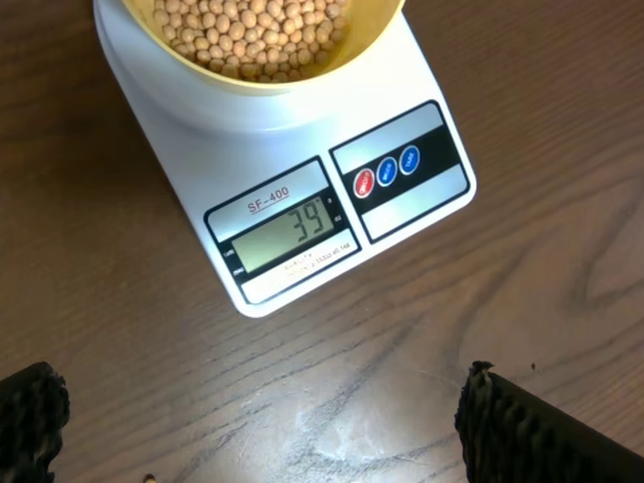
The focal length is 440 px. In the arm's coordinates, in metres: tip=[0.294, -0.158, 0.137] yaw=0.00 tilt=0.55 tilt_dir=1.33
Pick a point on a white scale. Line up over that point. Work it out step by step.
White scale: pixel (314, 172)
Spot straight below the gripper: (229, 322)
Gap right in the picture ≈ 0.042 m
Gap up in the picture ≈ 0.079 m
Picture right, in the arm's axes = (cos(yaw), sin(yaw)) = (cos(0.00), sin(0.00)) = (1.000, 0.000)
Picture up, in the arm's axes = (-sin(yaw), cos(yaw)) = (0.000, 1.000)
Move = gap right · picture right + gap up · picture up = 0.042 · (1.000, 0.000) + 0.079 · (0.000, 1.000) = (0.042, 0.079) m
Target = tip + move = (0.294, -0.158) + (0.042, 0.079) = (0.336, -0.079) m
Distance to move = √(0.042² + 0.079²) = 0.089 m
Lined up to begin with (within 0.02 m)? 0.089 ≥ 0.02, so no
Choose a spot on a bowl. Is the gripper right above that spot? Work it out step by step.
Bowl: pixel (365, 26)
Spot straight below the gripper: (229, 322)
Gap right in the picture ≈ 0.052 m
Gap up in the picture ≈ 0.131 m
Picture right, in the arm's axes = (cos(yaw), sin(yaw)) = (cos(0.00), sin(0.00)) = (1.000, 0.000)
Picture up, in the arm's axes = (-sin(yaw), cos(yaw)) = (0.000, 1.000)
Move = gap right · picture right + gap up · picture up = 0.052 · (1.000, 0.000) + 0.131 · (0.000, 1.000) = (0.052, 0.131) m
Target = tip + move = (0.294, -0.158) + (0.052, 0.131) = (0.346, -0.027) m
Distance to move = √(0.052² + 0.131²) = 0.141 m
Lined up (within 0.02 m)? 0.141 ≥ 0.02, so no
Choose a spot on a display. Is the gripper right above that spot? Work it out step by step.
Display: pixel (302, 223)
Spot straight below the gripper: (229, 322)
Gap right in the picture ≈ 0.036 m
Gap up in the picture ≈ 0.053 m
Picture right, in the arm's axes = (cos(yaw), sin(yaw)) = (cos(0.00), sin(0.00)) = (1.000, 0.000)
Picture up, in the arm's axes = (-sin(yaw), cos(yaw)) = (0.000, 1.000)
Move = gap right · picture right + gap up · picture up = 0.036 · (1.000, 0.000) + 0.053 · (0.000, 1.000) = (0.036, 0.053) m
Target = tip + move = (0.294, -0.158) + (0.036, 0.053) = (0.330, -0.105) m
Distance to move = √(0.036² + 0.053²) = 0.064 m
Lined up (within 0.02 m)? 0.064 ≥ 0.02, so no
